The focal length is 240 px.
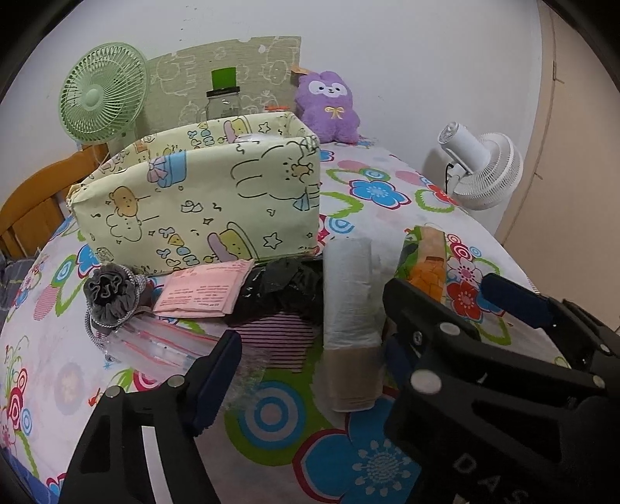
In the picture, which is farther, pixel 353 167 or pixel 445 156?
pixel 445 156

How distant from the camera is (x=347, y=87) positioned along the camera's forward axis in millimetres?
451

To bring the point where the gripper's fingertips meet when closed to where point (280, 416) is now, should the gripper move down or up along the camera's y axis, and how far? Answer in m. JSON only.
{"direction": "down", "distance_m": 0.043}

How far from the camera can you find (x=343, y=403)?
0.106 metres

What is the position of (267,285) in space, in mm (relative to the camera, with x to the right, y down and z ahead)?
(-24, 8, 128)

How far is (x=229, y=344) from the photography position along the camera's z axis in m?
0.093

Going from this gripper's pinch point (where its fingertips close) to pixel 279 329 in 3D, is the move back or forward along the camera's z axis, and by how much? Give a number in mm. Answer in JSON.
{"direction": "forward", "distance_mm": 19}

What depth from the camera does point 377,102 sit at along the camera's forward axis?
0.545 m

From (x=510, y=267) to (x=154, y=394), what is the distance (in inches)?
12.37

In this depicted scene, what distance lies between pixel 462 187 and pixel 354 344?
0.712 meters

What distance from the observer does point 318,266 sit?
0.147 metres

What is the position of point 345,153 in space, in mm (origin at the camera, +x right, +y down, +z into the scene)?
(64, -225, 416)

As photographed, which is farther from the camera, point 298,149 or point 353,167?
point 353,167

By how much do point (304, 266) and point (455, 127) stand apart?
664 mm

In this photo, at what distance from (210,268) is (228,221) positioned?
34mm

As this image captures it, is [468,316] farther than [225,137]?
No

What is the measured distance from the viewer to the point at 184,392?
0.215 ft

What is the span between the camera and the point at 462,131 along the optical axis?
0.479m

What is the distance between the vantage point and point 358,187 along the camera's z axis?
0.990ft

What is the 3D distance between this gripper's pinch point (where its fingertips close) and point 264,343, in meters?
0.034

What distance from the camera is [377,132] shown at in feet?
2.009

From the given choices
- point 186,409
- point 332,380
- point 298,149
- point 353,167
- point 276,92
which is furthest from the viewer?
point 276,92

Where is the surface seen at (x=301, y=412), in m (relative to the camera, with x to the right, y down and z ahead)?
(-0.006, 0.076, 0.113)

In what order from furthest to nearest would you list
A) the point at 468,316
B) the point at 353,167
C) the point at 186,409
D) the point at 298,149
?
the point at 353,167 → the point at 468,316 → the point at 298,149 → the point at 186,409

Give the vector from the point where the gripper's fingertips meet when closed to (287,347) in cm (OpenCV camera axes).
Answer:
(-1.5, 1.2, 1.1)

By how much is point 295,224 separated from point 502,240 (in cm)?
130.1

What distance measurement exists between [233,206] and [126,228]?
8.5 cm
